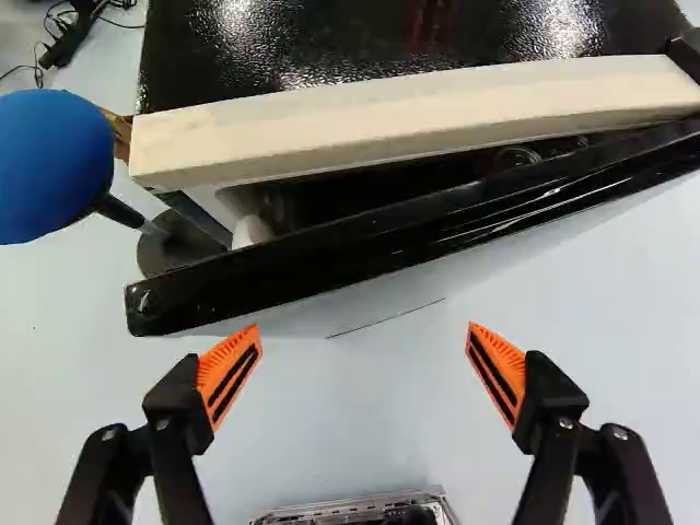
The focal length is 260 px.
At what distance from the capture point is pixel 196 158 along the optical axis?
16.9 cm

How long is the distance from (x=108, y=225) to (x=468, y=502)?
63.20 inches

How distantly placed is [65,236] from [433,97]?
1.48 m

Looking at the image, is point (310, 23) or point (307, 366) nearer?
point (310, 23)

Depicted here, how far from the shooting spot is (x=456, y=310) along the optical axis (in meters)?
0.93

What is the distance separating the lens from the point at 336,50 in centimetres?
19.6

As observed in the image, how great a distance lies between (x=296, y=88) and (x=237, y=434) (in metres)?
0.96

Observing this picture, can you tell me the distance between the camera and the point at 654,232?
3.338ft

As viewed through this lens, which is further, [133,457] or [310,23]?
[310,23]

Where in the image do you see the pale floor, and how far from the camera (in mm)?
(361, 416), 837 mm

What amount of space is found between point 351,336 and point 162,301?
2.555 ft

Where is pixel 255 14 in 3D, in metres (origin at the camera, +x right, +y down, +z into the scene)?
(-0.085, -0.209, 0.205)

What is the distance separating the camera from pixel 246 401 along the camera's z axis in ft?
2.76

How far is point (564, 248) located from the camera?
0.99m

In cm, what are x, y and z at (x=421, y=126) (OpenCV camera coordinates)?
(4.1, -9.9, 17.4)

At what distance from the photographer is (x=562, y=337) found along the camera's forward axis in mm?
910

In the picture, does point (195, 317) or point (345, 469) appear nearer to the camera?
point (195, 317)

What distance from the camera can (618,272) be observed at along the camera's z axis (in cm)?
97.3
